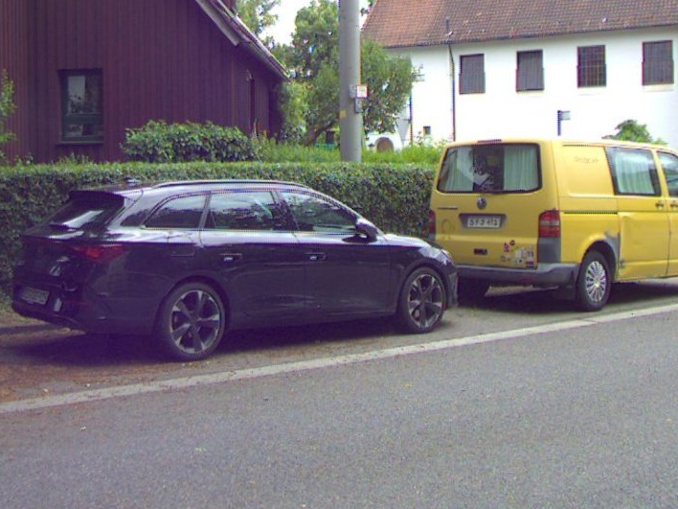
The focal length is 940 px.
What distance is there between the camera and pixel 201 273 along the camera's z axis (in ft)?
26.2

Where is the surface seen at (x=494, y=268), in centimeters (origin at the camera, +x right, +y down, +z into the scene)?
(171, 14, 1110)

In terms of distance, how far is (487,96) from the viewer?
5540 centimetres

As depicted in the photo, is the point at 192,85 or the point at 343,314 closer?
the point at 343,314

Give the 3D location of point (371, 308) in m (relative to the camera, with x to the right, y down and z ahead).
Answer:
(0.28, 0.49, 9.30)

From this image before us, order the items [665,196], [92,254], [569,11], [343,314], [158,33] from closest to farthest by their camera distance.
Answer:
[92,254]
[343,314]
[665,196]
[158,33]
[569,11]

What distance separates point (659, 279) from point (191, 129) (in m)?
7.73

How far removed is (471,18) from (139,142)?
1685 inches

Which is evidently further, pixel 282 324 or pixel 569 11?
pixel 569 11

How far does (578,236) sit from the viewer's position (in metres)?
11.2

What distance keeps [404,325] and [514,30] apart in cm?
4770

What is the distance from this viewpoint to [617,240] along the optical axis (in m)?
11.9

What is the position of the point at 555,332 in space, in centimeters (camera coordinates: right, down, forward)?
(200, 68, 940)

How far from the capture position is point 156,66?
17.2 m

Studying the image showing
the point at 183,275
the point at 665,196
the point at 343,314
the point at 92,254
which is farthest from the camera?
the point at 665,196

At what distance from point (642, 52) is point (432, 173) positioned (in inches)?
2197

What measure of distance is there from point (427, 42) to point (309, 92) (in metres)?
35.1

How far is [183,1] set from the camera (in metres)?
17.1

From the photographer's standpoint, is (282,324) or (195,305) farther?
(282,324)

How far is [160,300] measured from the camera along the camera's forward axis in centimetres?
754

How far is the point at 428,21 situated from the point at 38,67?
4193 cm

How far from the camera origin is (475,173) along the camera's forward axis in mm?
12344

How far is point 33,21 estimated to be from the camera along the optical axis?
17.2 metres
